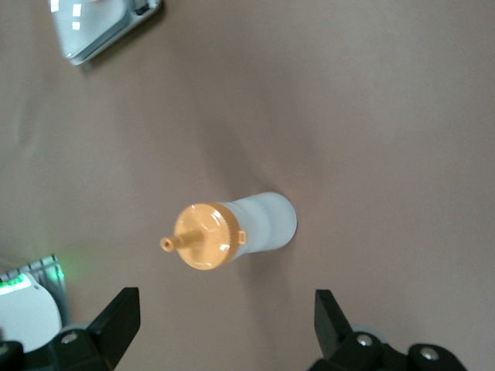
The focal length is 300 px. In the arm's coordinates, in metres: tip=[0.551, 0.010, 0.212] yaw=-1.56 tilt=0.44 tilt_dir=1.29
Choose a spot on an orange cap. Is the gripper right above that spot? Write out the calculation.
Orange cap: at (206, 239)
Going straight down, the gripper lands at: (312, 236)
Error right in the image ~ -0.049 m
Error up in the image ~ 0.020 m
Image right, in the arm's axes = (cos(yaw), sin(yaw)) = (cos(-1.56), sin(-1.56)) = (0.011, -1.000)
Image up, in the arm's axes = (-sin(yaw), cos(yaw)) = (1.000, 0.011)
Move = error right * image right + error up * image up = -0.049 * (0.011, -1.000) + 0.020 * (1.000, 0.011) = (0.019, 0.049) m
New position = tip + move = (0.551, 0.010) + (0.019, 0.049) = (0.570, 0.059) m
Length of the move = sqrt(0.019**2 + 0.049**2) = 0.053 m
Lined up (within 0.02 m)? 0.053 >= 0.02, so no
